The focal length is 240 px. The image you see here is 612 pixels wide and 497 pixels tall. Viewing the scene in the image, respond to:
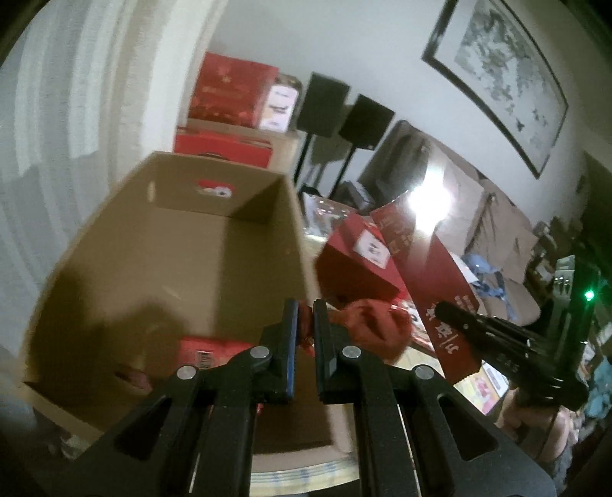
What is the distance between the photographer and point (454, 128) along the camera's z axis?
3.444 feet

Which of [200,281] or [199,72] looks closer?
[200,281]

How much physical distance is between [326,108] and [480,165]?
4.035 feet

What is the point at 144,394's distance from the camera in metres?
0.157

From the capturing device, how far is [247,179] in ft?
1.217

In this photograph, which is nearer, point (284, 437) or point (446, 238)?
point (284, 437)

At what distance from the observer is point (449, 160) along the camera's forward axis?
3.196ft

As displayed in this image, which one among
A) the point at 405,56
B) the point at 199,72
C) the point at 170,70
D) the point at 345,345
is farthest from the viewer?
the point at 405,56

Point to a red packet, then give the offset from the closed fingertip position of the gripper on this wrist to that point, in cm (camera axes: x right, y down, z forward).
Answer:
(209, 350), offset (-7.9, 5.2, 4.2)

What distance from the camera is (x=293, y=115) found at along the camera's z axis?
2.440 feet

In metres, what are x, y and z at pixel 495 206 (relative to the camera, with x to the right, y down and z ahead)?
(1.227, -0.257, 1.130)

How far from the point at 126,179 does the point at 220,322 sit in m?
0.221

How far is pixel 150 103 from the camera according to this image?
0.840 ft

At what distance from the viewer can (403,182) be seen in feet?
3.318

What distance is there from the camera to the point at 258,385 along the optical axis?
0.219ft

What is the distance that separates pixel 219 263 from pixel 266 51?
36.06 inches

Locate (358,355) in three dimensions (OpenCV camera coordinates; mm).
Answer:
(20, 39, 76)

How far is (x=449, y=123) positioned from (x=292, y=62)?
36.35 inches
